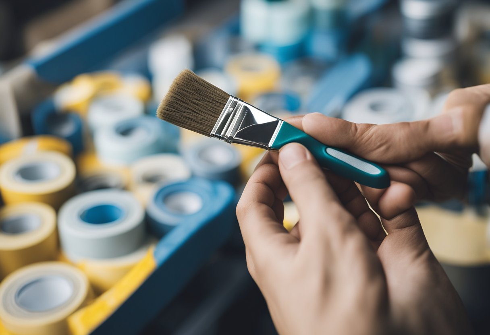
Query: Estimate the distance between the camera and the brush bristle seen at 192,104.
Result: Estimated at 578 mm.
Query: How far does the camera sit from the brush handle grip seen at 335,158?
Result: Roughly 576 mm.
Query: Of the blue tape roll seen at 132,140 and the paintbrush seen at 254,128, which sits deeper in the scene?
Result: The blue tape roll is further away.
Query: Quick one: depth of point 225,47?
Result: Somewhere near 1046 mm.
Query: Camera distance of point 445,33?
Result: It's about 1043 mm away.
Query: Checking: how far is point 247,61 from my camera right now?
Result: 1022 mm, roughly.
